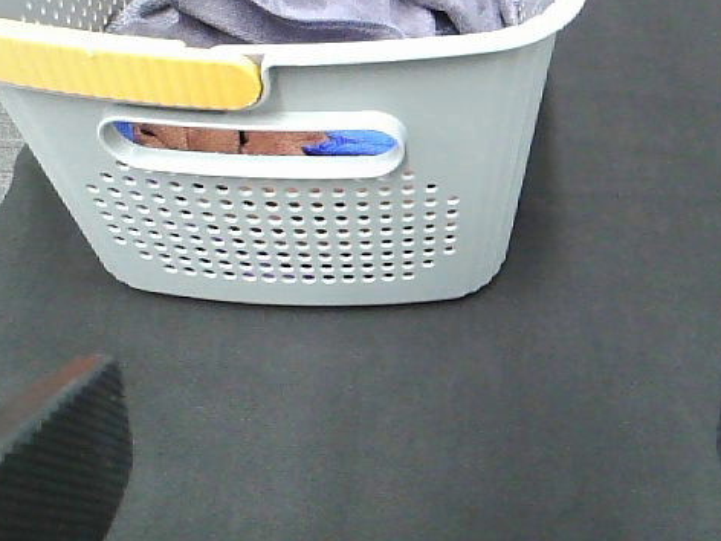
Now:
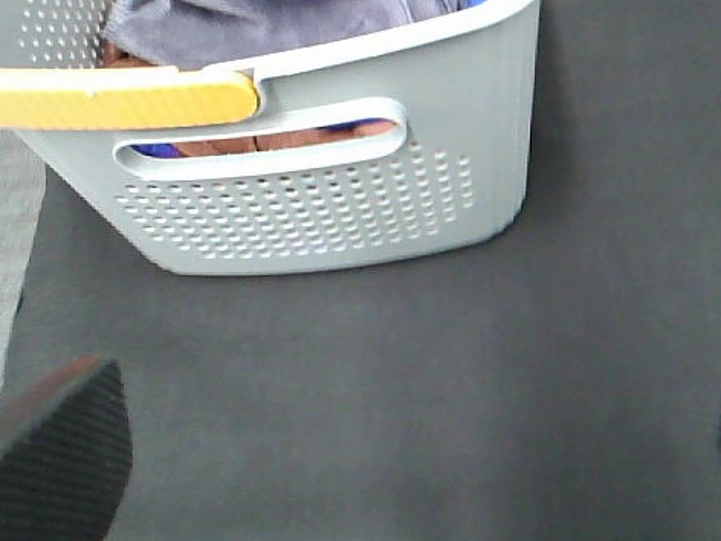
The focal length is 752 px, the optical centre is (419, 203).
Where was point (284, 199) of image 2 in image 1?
[264, 213]
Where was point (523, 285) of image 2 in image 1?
[491, 349]
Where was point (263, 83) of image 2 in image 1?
[270, 71]
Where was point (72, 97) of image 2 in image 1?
[69, 55]
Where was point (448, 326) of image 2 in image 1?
[408, 380]
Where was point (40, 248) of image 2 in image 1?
out of view
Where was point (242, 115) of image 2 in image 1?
[241, 103]
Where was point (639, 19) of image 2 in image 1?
[633, 112]
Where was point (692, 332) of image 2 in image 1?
[661, 421]
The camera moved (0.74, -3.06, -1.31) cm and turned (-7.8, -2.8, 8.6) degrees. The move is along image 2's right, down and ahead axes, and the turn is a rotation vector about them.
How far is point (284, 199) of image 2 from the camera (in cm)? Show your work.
In image 1: (264, 213)
Lens distortion: small
With the camera's turn undone = (264, 213) rotated by (7.8, 2.8, -8.6) degrees = (297, 131)
Disparity in y = 131 - 199 = -68 px
Pixels from centre = 131 - 203 = -72 px
Depth = (focal length × move down - pixels from centre × move ahead) / disparity = (752 × (-3.06) - (-72) × (-1.31)) / (-68) = (-2301.12 - 94.32) / (-68) = -2395.44 / (-68) = 35.2 cm
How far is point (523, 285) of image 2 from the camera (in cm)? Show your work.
In image 1: (491, 349)
Lens distortion: small
With the camera's turn undone = (491, 349) rotated by (7.8, 2.8, -8.6) degrees = (540, 231)
Disparity in y = 231 - 285 = -54 px
Pixels from centre = 231 - 203 = 28 px
Depth = (focal length × move down - pixels from centre × move ahead) / disparity = (752 × (-3.06) - 28 × (-1.31)) / (-54) = (-2301.12 - (-36.68)) / (-54) = -2264.44 / (-54) = 41.9 cm
